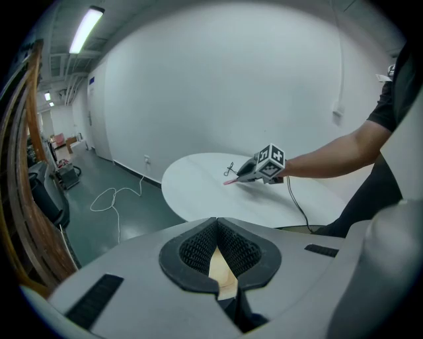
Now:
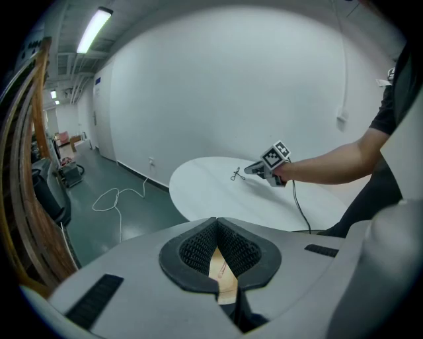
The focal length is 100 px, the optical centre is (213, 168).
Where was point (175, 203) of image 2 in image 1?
[168, 202]
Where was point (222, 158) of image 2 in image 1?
[217, 154]
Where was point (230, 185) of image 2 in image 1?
[224, 181]
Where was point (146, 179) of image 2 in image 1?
[142, 178]
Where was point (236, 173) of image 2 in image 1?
[229, 168]
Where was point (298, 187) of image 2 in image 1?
[293, 183]
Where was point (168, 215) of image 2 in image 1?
[165, 213]
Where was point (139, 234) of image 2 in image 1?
[138, 233]
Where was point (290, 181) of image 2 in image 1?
[285, 177]
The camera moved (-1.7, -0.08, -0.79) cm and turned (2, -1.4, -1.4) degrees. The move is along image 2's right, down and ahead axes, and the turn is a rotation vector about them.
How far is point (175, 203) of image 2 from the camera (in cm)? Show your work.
Match in image 1: (168, 202)
Lens distortion: small
With the camera's turn undone = (168, 202) rotated by (-2, 1.4, 1.4) degrees = (170, 204)
Shift in x = 170 − 175 = -5 px, too small to triangulate
Depth ≈ 30.7 cm
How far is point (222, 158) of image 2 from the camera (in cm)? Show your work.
Match in image 1: (217, 154)
Lens distortion: small
With the camera's turn undone = (217, 154) rotated by (-2, 1.4, 1.4) degrees = (220, 158)
Shift in x = 220 − 222 = -2 px, too small to triangulate
Depth ≈ 70.9 cm
